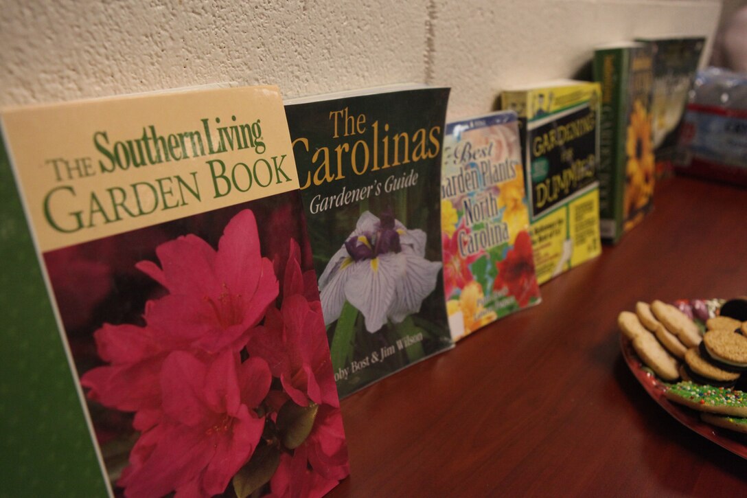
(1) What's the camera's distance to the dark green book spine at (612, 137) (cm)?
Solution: 99.2 centimetres.
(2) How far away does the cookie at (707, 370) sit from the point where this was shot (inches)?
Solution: 26.3 inches.
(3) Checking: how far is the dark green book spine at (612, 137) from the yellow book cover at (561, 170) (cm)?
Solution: 13.2 centimetres.
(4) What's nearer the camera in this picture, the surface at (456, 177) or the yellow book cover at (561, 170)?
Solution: The surface at (456, 177).
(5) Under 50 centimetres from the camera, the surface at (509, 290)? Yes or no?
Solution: No.
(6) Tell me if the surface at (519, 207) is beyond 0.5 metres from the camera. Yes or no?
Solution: Yes.
